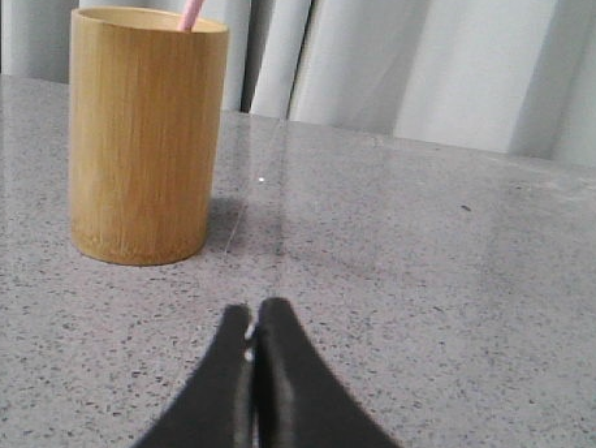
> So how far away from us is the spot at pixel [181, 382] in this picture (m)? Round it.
Roughly 0.27 metres.
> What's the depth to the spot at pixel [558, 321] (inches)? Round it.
Estimated at 14 inches.
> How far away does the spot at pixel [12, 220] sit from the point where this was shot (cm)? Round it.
Looks like 37 centimetres.
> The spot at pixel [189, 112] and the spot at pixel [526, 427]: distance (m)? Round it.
That's roughly 0.21 metres.
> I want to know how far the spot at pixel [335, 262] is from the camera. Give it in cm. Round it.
It's roughly 39 centimetres from the lens.
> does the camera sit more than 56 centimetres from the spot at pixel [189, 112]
No
